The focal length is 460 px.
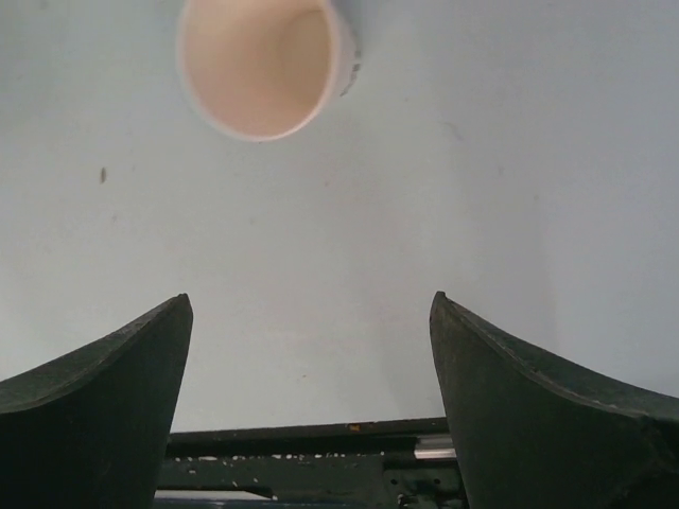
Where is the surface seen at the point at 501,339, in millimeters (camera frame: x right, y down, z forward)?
(37, 20, 107)

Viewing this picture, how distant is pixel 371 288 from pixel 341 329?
0.050 metres

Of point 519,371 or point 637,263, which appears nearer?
point 519,371

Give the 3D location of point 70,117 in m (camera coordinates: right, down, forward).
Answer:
(-0.245, -0.125, 0.400)

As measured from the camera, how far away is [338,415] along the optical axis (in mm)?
436

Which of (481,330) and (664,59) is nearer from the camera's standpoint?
(481,330)

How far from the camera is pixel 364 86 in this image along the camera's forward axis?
32.5 centimetres

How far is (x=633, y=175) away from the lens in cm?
30.3

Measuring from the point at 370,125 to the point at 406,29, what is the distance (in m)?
0.067

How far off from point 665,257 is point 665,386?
102mm

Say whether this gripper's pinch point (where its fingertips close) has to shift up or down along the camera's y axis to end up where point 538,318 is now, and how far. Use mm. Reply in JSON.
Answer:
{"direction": "down", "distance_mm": 32}

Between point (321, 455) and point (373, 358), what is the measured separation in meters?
0.131

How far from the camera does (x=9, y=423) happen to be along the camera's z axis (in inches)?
2.26

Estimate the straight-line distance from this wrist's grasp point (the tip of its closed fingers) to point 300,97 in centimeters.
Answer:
22.6

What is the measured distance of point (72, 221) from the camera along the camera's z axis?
1.447 ft

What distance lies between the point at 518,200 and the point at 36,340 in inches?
21.29

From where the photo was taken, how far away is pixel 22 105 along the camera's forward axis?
0.409 metres

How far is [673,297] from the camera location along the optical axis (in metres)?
0.323

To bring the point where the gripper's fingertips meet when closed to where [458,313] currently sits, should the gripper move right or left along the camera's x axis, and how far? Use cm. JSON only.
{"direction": "right", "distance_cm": 4.3}

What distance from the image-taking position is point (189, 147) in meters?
0.379

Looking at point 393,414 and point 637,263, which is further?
point 393,414

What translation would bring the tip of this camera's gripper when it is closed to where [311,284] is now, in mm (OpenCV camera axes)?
(-15, 9, 245)

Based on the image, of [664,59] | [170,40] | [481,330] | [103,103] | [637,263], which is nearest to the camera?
[481,330]

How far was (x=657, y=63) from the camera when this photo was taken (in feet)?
0.916

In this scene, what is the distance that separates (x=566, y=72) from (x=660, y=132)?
0.068 metres

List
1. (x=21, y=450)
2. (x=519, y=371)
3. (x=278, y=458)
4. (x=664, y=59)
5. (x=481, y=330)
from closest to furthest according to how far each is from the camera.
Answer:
(x=21, y=450) → (x=519, y=371) → (x=481, y=330) → (x=664, y=59) → (x=278, y=458)

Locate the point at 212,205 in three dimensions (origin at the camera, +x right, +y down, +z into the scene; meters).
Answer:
(-0.111, -0.043, 0.392)
